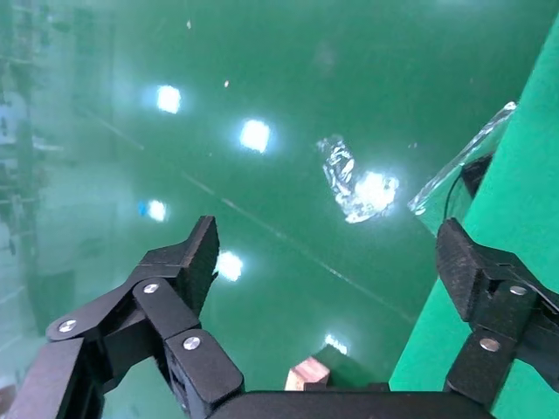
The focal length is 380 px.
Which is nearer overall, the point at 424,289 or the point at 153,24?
the point at 424,289

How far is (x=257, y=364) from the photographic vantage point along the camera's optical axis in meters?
0.450

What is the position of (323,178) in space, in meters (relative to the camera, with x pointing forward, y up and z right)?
(0.344, 0.028, 0.040)

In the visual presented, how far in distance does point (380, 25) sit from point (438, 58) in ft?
0.186

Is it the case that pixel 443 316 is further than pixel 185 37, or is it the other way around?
pixel 185 37

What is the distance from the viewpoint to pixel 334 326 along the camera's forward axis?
13.97 inches

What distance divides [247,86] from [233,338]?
302 millimetres

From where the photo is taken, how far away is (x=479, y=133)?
24.2 cm

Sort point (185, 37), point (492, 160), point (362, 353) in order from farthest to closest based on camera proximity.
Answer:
point (185, 37), point (362, 353), point (492, 160)

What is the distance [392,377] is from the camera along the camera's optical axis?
30.5 cm

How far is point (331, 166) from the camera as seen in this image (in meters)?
0.336

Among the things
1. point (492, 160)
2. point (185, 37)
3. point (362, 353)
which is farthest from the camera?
point (185, 37)

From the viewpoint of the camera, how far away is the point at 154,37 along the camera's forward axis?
53.0 centimetres

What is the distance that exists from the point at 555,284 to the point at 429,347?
0.102 meters

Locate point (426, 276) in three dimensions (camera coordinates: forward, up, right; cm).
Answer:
(28.0, -5.1, 11.2)

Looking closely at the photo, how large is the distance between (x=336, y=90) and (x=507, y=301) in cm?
25.6

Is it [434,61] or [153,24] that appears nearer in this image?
[434,61]

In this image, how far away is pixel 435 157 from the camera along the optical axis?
26.6 centimetres

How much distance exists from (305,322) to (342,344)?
0.158ft

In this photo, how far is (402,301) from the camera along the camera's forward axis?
300mm

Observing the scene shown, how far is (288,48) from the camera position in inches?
14.01

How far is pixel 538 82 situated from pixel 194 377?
23.8 cm

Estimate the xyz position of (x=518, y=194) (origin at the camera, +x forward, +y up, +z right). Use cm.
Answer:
(22.4, 0.9, 14.7)
